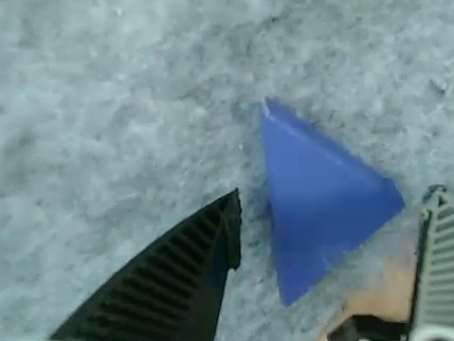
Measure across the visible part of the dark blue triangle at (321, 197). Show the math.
True size ≈ 3.3 cm
Edge pixels: (267, 203), (399, 190)
Apparent size = sqrt((399 - 267)^2 + (203 - 190)^2) = 133 px
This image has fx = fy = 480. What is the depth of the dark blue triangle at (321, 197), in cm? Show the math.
Distance from the camera = focal length * true size / apparent size = 480 * 3.3 / 133 = 11.9 cm
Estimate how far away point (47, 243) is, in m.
0.123
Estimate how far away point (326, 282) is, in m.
0.143
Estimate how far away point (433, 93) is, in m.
0.113
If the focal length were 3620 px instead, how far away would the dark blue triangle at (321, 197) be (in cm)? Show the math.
Distance from the camera = focal length * true size / apparent size = 3620 * 3.3 / 133 = 89.8 cm
